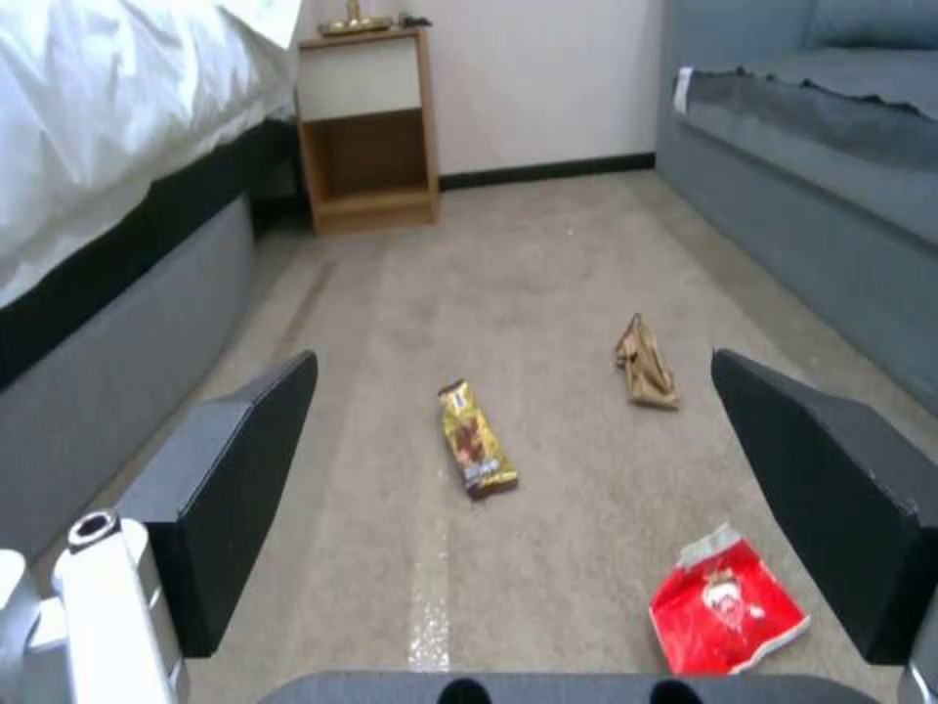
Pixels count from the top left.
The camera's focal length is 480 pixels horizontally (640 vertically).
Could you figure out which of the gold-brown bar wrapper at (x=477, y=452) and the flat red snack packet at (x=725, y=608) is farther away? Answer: I'd go with the gold-brown bar wrapper.
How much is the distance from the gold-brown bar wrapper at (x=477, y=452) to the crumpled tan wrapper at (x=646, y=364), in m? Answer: I'd say 0.309 metres.
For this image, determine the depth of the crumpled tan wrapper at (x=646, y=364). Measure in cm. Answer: 78.8 centimetres, roughly.
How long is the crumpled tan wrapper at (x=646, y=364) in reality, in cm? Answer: Around 14.3 centimetres long.
